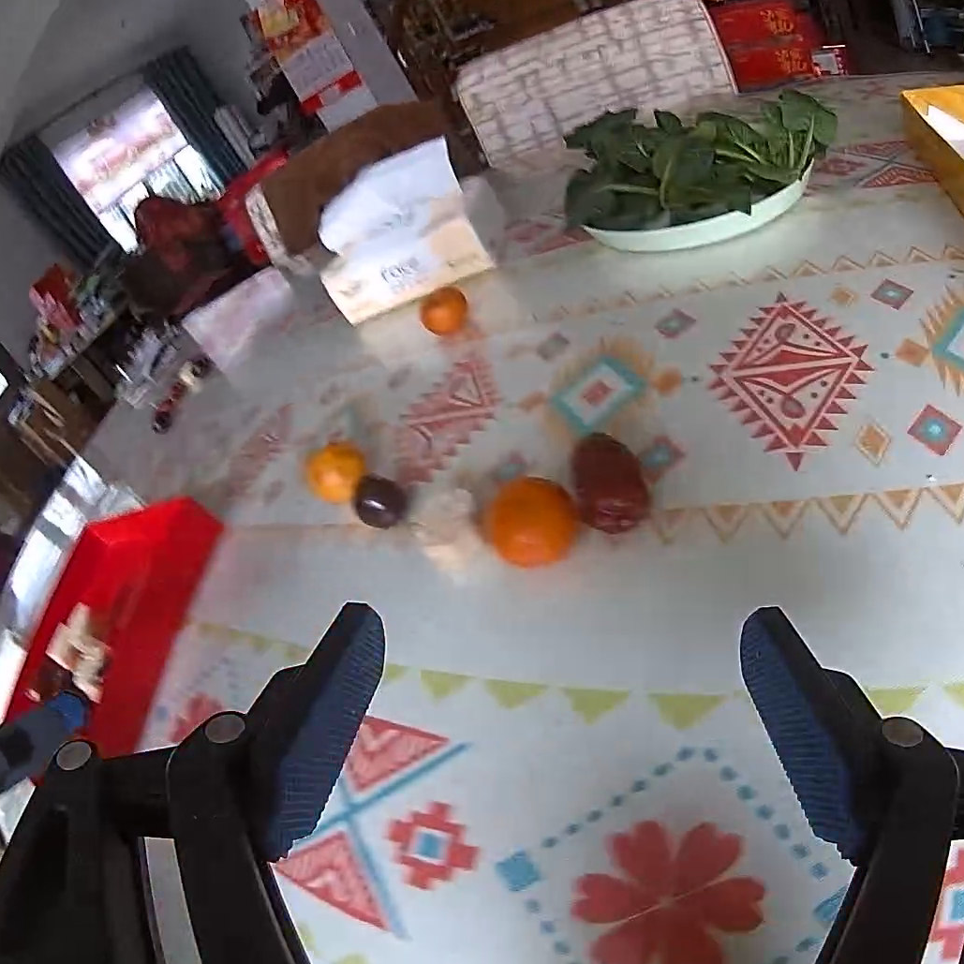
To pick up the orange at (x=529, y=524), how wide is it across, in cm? 3.4
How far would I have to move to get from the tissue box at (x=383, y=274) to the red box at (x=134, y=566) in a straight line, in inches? 12.5
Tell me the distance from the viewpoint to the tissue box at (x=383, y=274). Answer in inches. 16.4
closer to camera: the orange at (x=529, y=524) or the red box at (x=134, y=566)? orange
